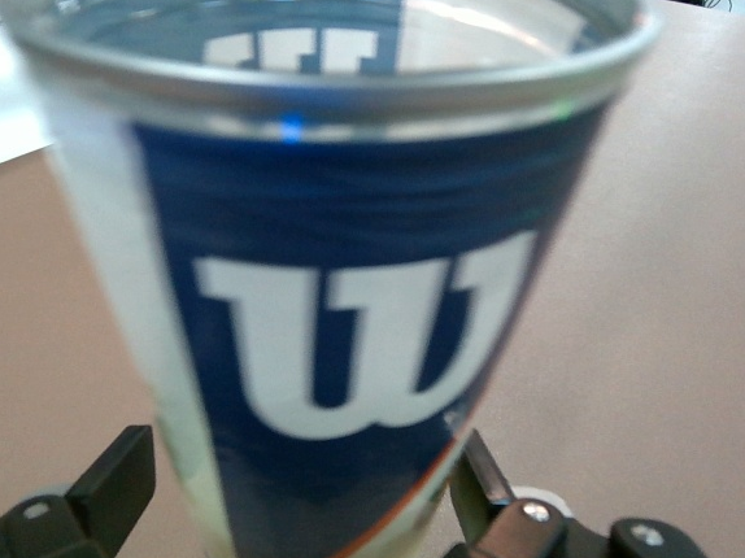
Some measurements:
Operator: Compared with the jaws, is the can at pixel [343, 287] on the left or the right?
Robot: right
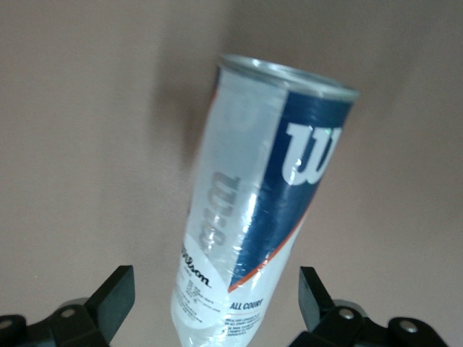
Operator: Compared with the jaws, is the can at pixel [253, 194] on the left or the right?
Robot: right
